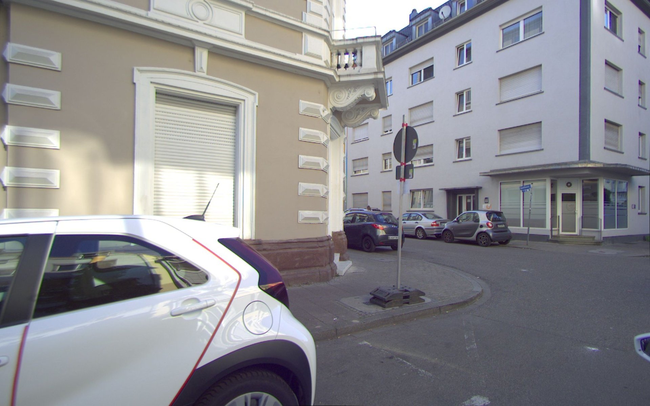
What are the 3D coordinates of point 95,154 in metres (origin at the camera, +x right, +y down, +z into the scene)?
(-3.44, -0.72, 4.94)

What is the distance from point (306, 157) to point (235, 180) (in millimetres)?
1507

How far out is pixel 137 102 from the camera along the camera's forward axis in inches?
206

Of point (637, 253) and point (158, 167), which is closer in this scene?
point (158, 167)

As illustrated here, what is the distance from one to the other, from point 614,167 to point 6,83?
21193mm

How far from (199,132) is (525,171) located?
16.3m

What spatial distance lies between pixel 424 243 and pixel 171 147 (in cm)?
1090

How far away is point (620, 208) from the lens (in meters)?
17.0

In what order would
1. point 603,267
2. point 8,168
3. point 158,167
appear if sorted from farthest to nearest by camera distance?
point 603,267, point 158,167, point 8,168

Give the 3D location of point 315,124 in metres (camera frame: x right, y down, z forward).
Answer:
(-0.25, -1.63, 6.98)

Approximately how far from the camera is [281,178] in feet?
21.5

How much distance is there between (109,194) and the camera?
5.06 m

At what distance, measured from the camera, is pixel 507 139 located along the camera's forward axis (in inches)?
695

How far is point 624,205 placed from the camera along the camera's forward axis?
56.6 feet

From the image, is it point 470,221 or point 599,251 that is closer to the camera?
point 599,251

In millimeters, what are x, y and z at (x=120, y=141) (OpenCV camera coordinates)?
(-3171, -937, 5094)

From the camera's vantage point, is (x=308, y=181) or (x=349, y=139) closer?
(x=308, y=181)

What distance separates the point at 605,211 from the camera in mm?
15945

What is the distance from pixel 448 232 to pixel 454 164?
5822 millimetres

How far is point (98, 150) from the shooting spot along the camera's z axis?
5.00 m

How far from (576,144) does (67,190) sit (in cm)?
1818

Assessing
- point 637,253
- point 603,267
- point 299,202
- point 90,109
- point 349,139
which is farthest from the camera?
point 349,139

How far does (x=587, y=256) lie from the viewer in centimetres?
1079
